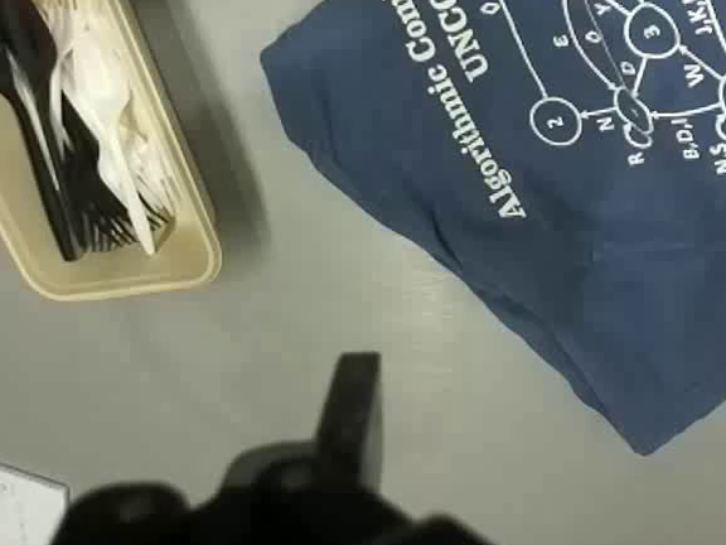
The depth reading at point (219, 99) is 0.568 metres.
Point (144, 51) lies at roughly 0.545 metres from the camera.
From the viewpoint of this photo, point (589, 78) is 0.475 metres away.
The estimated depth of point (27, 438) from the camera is 0.795 metres.
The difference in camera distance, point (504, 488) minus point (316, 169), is 0.101 metres.
